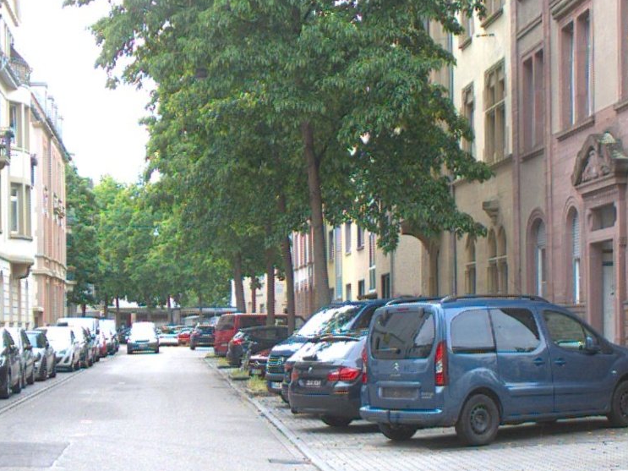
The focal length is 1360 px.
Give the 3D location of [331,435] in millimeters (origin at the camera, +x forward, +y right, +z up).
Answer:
(20401, 267, -2854)

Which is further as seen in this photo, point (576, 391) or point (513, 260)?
point (513, 260)

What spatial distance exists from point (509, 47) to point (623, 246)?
10196mm

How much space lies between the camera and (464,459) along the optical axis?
52.7ft

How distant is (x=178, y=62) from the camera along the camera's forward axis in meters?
31.7

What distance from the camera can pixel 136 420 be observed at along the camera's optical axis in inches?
935

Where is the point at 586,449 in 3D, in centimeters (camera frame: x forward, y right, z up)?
(1658, 327, -245)

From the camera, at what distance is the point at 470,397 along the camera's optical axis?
56.9ft

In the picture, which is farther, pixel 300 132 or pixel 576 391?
pixel 300 132

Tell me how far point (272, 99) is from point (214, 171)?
11698 mm

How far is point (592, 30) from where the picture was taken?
27.2 meters

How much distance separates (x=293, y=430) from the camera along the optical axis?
21.1 meters

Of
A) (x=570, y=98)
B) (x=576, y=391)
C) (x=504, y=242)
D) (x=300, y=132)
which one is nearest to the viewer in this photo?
(x=576, y=391)

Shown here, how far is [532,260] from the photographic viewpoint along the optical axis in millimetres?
32483

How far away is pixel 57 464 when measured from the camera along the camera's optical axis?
16003 mm

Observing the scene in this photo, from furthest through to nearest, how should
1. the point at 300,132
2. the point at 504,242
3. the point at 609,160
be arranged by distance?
the point at 504,242 → the point at 300,132 → the point at 609,160

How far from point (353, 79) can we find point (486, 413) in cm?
1292

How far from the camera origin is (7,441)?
18915 millimetres

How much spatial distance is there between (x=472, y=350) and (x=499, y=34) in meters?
19.0

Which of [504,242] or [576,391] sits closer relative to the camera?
[576,391]

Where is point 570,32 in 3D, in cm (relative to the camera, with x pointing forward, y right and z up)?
(2930, 534, 401)

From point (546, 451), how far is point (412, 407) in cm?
181

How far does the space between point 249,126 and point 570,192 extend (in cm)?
1109
